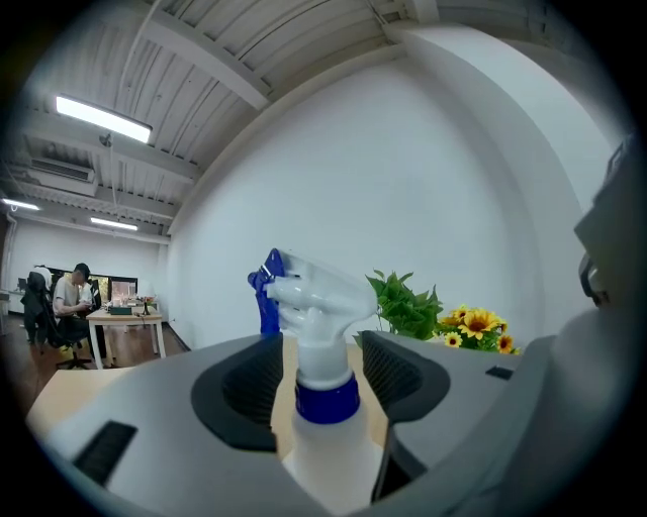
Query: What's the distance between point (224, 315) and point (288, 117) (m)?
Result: About 1.924 m apart.
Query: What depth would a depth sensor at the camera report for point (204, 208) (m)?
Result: Close to 1.716 m.
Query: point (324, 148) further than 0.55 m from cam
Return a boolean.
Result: true
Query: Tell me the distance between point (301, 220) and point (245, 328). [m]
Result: 0.900 m
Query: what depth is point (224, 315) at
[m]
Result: Estimated at 1.181 m.
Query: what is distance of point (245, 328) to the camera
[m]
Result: Close to 1.020 m.
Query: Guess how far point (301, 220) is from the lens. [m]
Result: Close to 0.868 m.
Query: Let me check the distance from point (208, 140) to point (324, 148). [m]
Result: Straight line: 2.088 m.
